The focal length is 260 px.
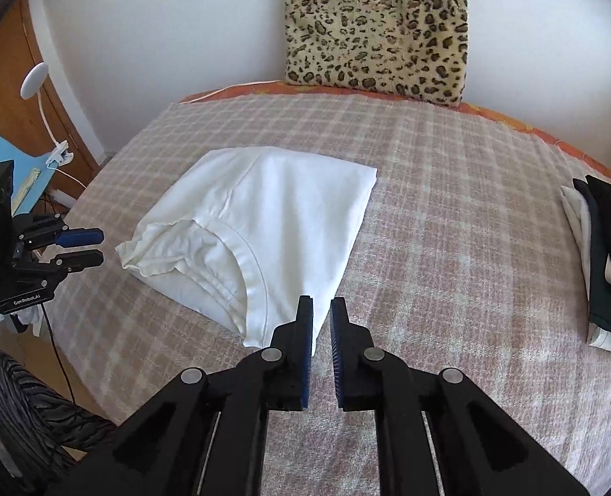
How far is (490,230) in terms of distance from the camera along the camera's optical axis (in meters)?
0.22

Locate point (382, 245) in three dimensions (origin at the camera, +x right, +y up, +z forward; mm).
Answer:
(71, 3, 231)

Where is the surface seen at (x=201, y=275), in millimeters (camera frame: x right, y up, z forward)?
(-101, -27, 236)

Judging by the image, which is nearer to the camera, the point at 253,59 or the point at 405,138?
the point at 405,138

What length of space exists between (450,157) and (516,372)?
26.7 centimetres

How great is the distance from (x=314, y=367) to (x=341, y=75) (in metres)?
0.48

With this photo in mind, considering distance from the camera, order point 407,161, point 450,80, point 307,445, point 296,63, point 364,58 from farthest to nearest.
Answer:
point 296,63 → point 364,58 → point 450,80 → point 407,161 → point 307,445

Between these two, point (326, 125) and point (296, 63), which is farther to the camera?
point (296, 63)

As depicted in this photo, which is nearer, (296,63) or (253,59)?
(296,63)

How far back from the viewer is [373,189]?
0.877 ft

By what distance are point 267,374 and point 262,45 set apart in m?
0.69

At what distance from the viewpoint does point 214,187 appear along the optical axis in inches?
10.86

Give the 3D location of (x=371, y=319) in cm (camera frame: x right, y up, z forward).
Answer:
(5.2, -5.7, 19.7)

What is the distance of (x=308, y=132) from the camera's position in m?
0.35

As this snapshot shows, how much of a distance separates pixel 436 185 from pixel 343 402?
26.5cm

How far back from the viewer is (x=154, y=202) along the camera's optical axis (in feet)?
1.07

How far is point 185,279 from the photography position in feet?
0.78

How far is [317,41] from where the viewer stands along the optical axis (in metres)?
0.39

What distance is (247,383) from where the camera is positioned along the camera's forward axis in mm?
68

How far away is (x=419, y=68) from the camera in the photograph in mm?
342

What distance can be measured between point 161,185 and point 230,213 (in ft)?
0.62

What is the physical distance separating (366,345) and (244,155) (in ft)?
0.92

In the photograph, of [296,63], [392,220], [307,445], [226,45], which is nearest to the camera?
[307,445]
